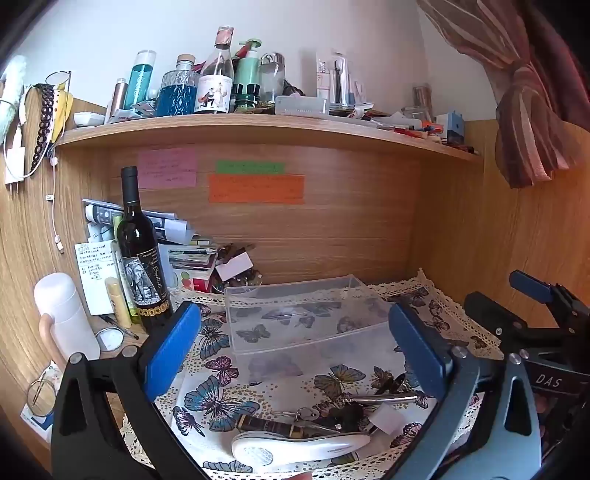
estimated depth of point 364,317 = 41 cm
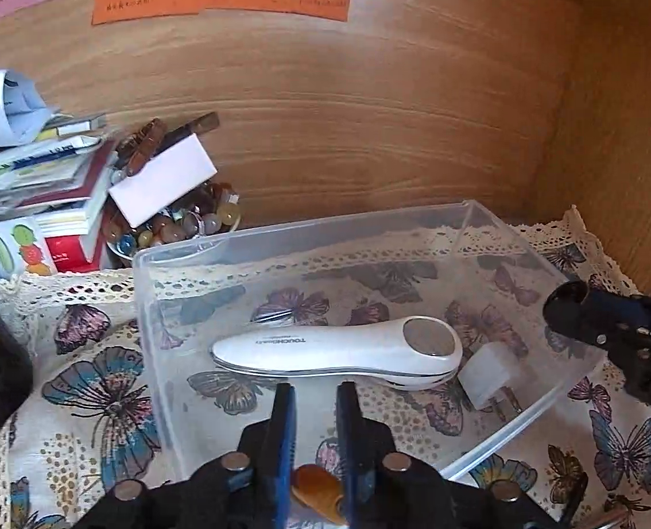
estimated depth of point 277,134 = 30 cm
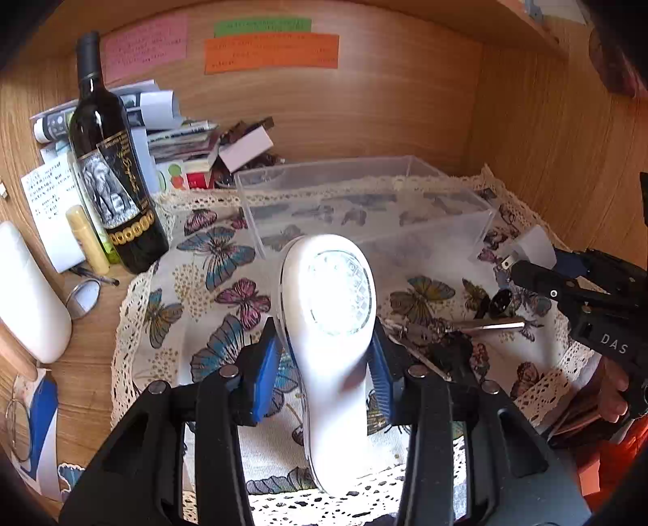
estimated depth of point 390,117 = 39 cm
